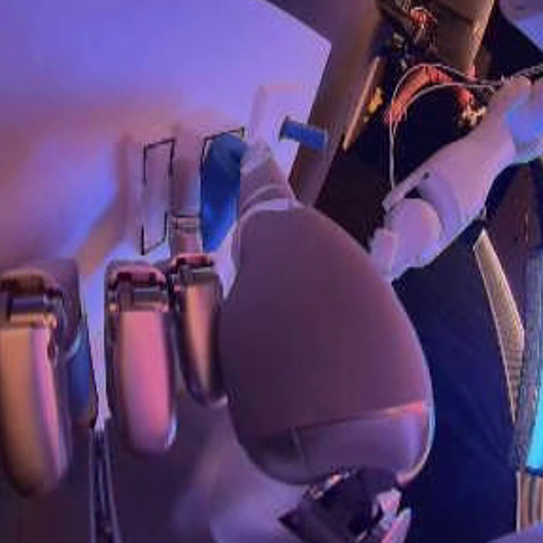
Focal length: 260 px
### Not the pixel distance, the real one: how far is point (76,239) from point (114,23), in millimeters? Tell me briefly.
The segment joining point (76,239) and point (114,23) has a length of 77 millimetres.

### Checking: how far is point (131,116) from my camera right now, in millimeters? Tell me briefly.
In camera coordinates, point (131,116) has a depth of 90 millimetres.

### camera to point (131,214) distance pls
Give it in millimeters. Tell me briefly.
In this image, the depth of point (131,214) is roughly 119 millimetres.

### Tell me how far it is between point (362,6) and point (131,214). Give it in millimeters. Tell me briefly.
From point (362,6) to point (131,214) it is 430 millimetres.

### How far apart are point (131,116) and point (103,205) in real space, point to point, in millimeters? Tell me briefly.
The actual distance between point (131,116) and point (103,205) is close to 36 millimetres.

